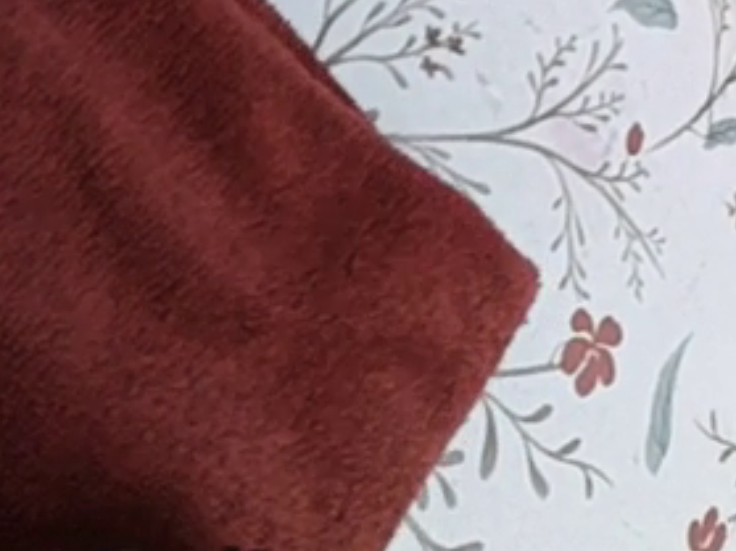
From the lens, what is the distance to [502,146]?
16.6 centimetres

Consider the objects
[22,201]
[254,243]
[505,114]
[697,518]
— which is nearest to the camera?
[22,201]

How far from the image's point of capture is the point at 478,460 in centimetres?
15.6

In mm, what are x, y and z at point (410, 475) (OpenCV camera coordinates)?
(7, 29, 128)

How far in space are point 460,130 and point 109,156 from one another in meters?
0.073

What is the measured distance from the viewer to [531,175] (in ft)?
0.557

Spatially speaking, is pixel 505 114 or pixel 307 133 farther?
pixel 505 114

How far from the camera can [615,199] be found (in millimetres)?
185

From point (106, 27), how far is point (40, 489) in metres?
0.059

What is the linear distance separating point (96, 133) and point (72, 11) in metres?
0.017

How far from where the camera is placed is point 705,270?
0.204 meters

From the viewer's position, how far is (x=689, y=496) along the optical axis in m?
0.194

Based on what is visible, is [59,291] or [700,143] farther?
[700,143]

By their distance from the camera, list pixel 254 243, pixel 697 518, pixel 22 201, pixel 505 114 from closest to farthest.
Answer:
pixel 22 201 < pixel 254 243 < pixel 505 114 < pixel 697 518

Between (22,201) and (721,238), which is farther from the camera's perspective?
(721,238)

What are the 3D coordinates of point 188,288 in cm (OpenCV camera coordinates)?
(-2.3, 0.2, 11.2)

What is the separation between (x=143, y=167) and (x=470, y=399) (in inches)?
2.37

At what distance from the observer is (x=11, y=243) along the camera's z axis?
0.098 meters

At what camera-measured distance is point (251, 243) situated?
0.119 metres

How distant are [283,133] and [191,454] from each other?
0.045m

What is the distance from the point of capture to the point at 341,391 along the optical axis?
0.123 meters

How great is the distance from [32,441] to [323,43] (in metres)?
0.080

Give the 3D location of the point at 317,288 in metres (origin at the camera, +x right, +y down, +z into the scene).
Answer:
(-0.007, 0.002, 0.123)
